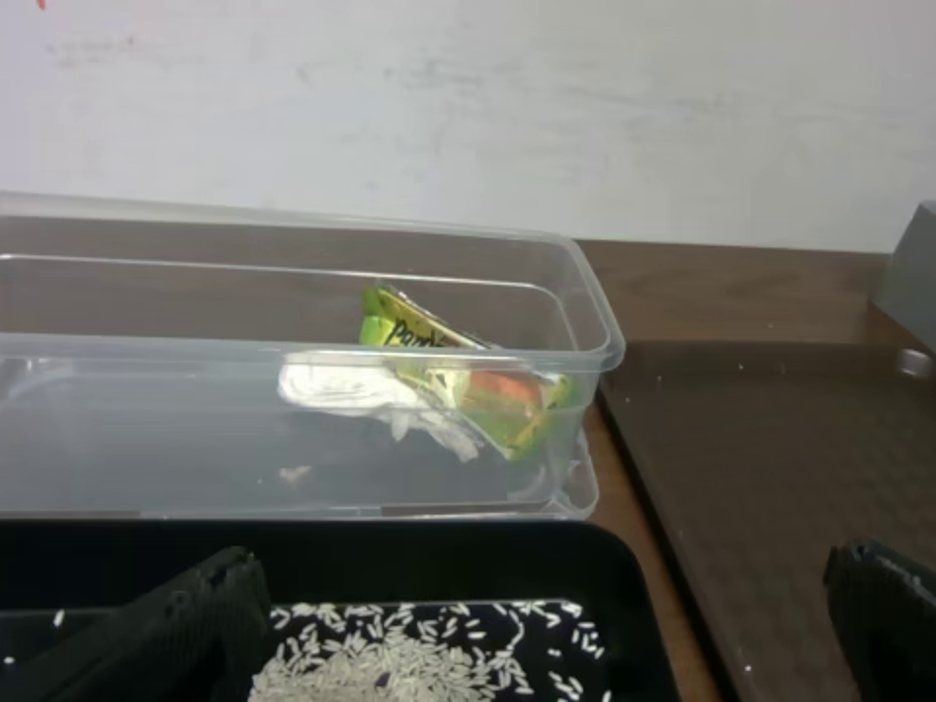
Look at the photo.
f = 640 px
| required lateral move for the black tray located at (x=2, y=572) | left |
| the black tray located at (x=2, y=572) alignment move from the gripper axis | left 8 in, down 4 in |
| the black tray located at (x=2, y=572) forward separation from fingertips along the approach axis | 4 in |
